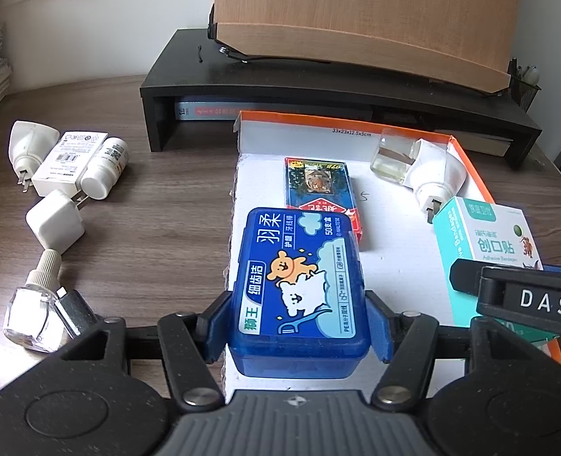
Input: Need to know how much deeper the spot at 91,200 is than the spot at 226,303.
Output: 5 inches
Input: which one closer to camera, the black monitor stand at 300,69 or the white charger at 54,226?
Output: The white charger
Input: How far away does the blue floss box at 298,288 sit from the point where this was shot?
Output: 5 inches
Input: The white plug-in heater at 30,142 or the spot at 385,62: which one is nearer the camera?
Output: The white plug-in heater at 30,142
